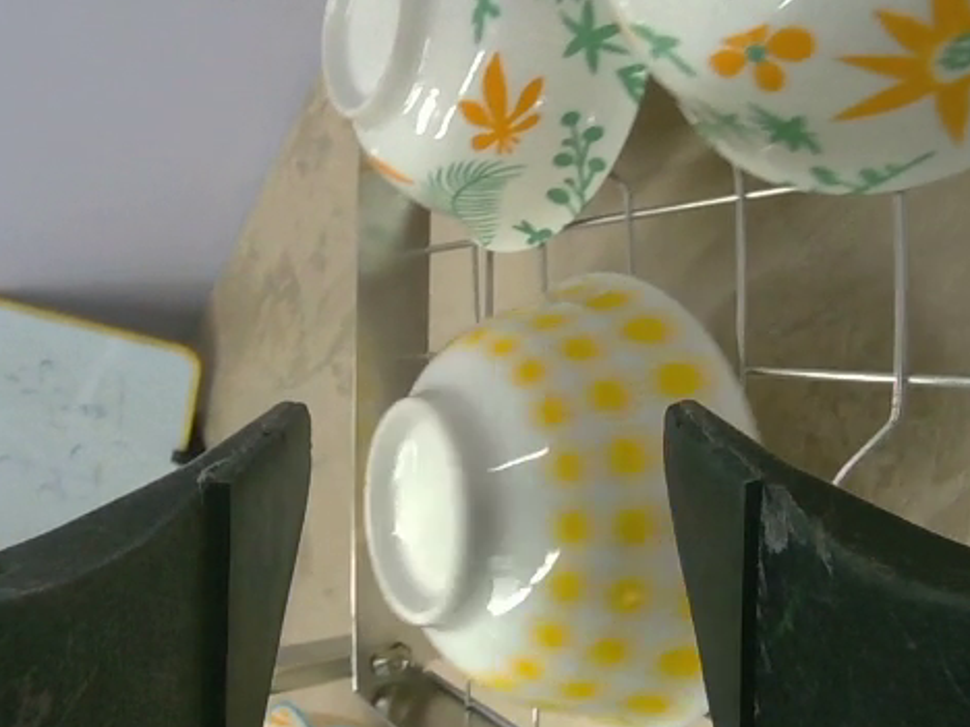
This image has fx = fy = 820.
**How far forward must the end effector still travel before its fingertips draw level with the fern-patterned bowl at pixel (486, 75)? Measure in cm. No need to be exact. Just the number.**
10

